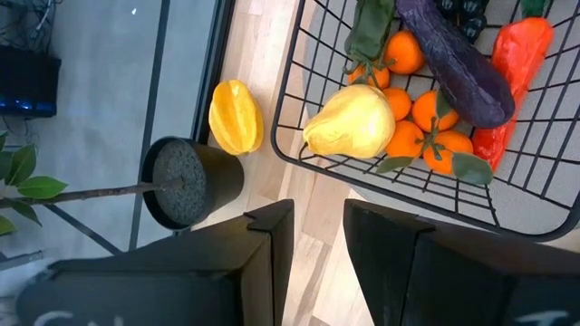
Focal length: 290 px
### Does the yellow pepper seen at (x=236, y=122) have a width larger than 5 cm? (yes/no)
yes

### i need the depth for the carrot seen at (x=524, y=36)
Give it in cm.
26.5 cm

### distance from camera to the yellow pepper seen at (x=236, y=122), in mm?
411 mm

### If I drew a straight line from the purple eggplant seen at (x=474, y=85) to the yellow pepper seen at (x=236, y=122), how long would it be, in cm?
28.4 cm

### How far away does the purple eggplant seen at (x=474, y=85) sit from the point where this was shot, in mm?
262 mm

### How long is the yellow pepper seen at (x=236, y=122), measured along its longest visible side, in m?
0.105 m

